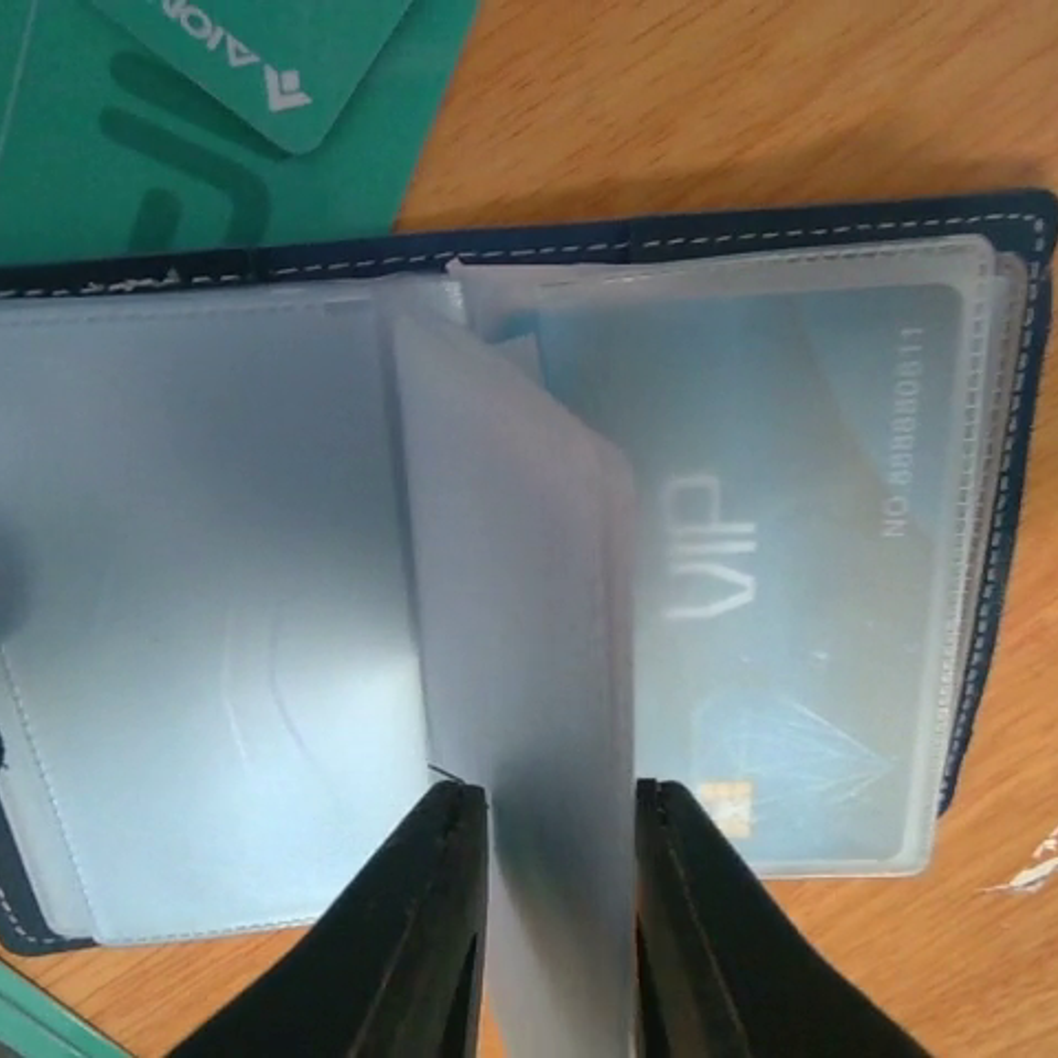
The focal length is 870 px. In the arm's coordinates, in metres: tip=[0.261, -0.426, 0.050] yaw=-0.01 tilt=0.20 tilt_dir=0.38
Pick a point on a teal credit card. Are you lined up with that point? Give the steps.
Teal credit card: at (34, 137)
Going straight down, the gripper lands at: (558, 828)
Offset right in the image ≈ -0.054 m
Offset up in the image ≈ 0.071 m
Image right, in the arm's axes = (cos(yaw), sin(yaw)) = (cos(-0.01), sin(-0.01)) = (1.000, -0.010)
Image up, in the arm's axes = (-sin(yaw), cos(yaw)) = (0.010, 1.000)
Move = offset right · image right + offset up · image up = -0.054 · (1.000, -0.010) + 0.071 · (0.010, 1.000) = (-0.053, 0.072) m
Goal = tip + move = (0.261, -0.426) + (-0.053, 0.072) = (0.208, -0.354) m
Length of the move = √((-0.053)² + 0.072²) = 0.089 m
Lined up (within 0.02 m)? 0.089 ≥ 0.02, so no
